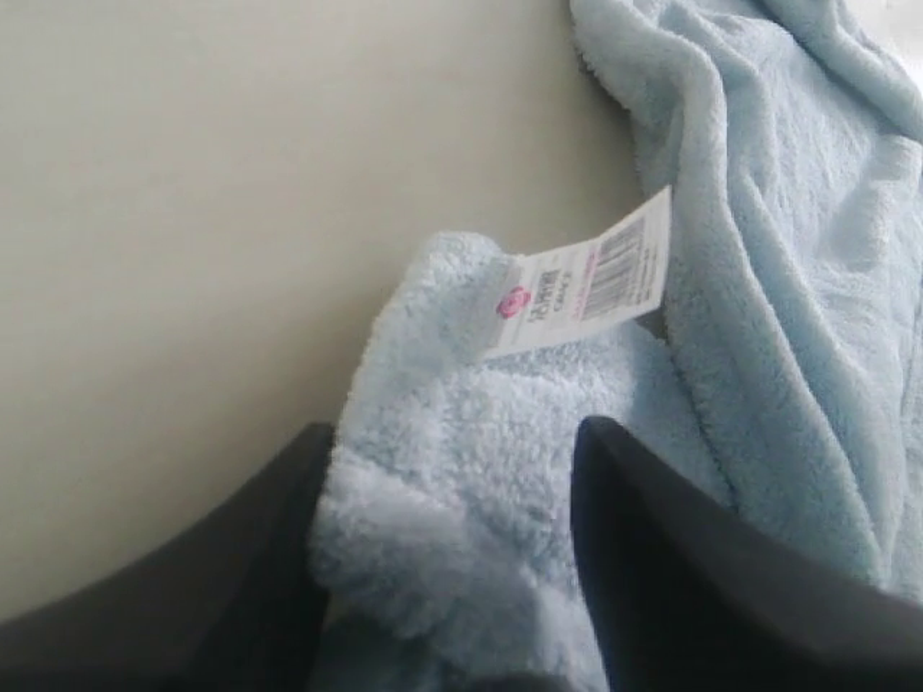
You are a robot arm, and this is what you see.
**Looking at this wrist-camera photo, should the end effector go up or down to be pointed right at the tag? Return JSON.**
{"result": "up"}

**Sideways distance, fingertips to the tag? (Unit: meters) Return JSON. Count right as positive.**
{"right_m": 0.024}

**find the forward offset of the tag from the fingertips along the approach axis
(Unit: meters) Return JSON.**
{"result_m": 0.037}

